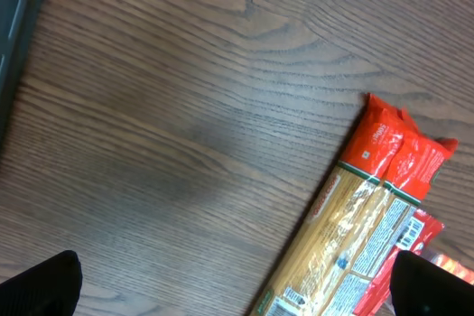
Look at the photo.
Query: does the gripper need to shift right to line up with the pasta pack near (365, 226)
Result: yes
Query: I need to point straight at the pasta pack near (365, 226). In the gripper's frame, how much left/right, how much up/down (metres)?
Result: 0.116 metres right / 0.087 metres down
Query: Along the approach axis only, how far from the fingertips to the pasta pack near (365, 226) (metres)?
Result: 0.132 metres
